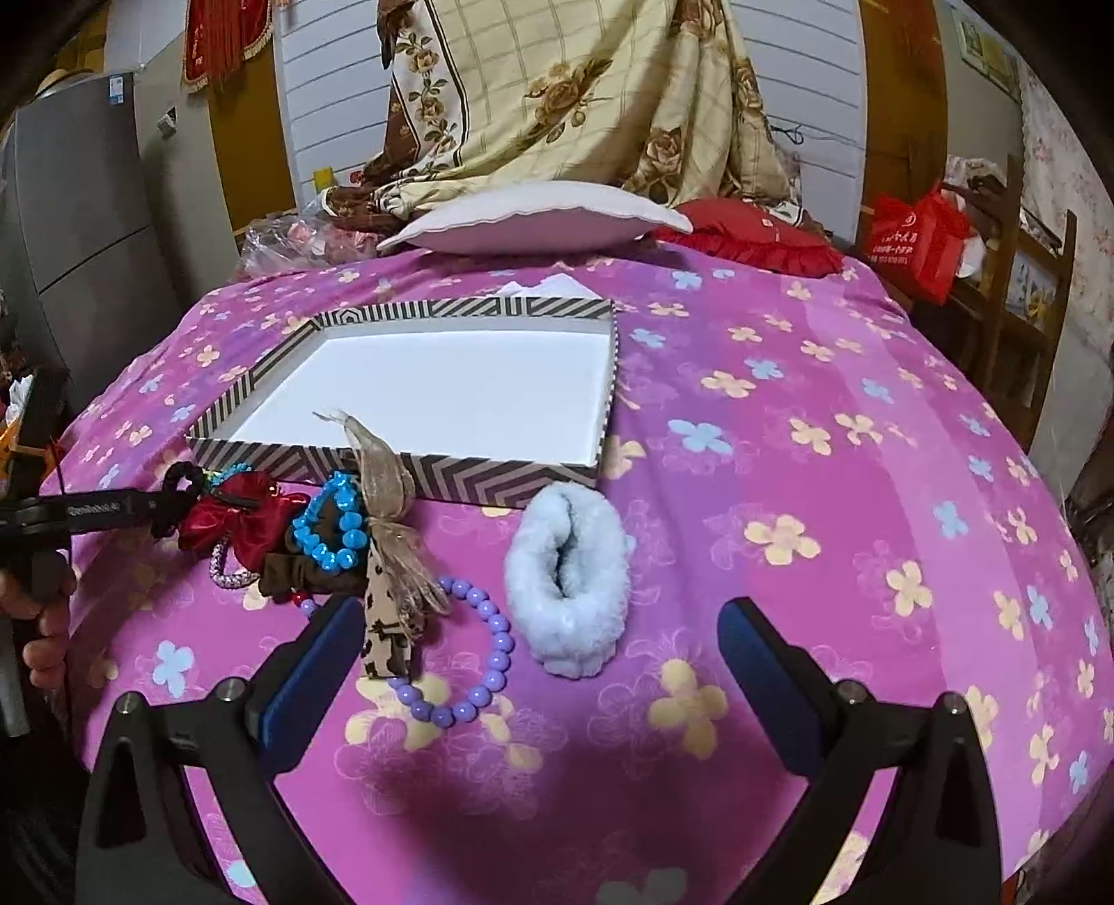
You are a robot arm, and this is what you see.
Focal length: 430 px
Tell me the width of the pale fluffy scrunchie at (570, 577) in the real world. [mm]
Maybe 47 mm.
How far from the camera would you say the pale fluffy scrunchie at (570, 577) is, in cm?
Estimated at 17.1 cm.
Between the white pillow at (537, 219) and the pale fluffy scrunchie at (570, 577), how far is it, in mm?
Straight line: 501 mm.
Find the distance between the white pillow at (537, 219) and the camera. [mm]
The white pillow at (537, 219) sits about 494 mm away.
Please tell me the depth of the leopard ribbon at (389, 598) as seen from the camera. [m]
The camera is 0.163 m from the leopard ribbon at (389, 598).
